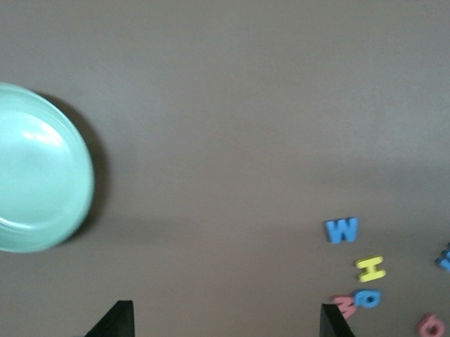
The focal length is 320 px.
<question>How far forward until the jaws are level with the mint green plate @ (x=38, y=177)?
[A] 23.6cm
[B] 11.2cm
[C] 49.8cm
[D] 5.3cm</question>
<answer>A</answer>
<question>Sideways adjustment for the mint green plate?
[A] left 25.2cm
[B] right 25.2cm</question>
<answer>A</answer>
